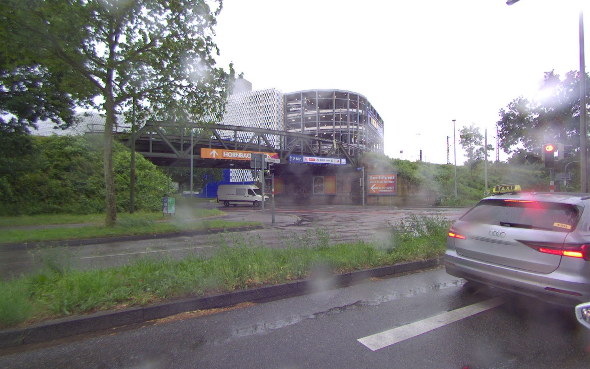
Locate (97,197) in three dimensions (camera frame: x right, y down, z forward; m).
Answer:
(-13.54, 0.68, 20.51)

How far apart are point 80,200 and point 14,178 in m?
4.48

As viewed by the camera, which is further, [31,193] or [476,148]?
[476,148]

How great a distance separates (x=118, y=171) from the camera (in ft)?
77.7

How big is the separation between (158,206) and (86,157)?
27.0ft

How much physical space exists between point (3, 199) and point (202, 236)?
626 inches

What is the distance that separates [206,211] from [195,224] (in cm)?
825

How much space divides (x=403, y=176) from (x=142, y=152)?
3071 centimetres

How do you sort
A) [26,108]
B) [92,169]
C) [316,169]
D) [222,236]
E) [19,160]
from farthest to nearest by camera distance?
[316,169], [92,169], [19,160], [26,108], [222,236]

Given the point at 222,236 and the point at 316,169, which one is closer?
the point at 222,236

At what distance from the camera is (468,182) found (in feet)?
150

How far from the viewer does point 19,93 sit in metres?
14.7

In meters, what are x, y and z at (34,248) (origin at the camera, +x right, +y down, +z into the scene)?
(-7.70, 1.75, 8.86)

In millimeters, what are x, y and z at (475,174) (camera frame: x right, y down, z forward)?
(29534, -2010, 50049)

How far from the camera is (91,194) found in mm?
20741

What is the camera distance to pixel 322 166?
149 feet

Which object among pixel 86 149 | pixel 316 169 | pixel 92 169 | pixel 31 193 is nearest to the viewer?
pixel 31 193

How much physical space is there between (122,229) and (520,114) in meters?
64.6

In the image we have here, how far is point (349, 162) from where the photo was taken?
140 feet

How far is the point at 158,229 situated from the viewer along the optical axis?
36.7ft

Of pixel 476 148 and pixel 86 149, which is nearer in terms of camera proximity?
pixel 86 149

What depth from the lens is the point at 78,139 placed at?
25.1 m

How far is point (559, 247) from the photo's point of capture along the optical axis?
3257 mm
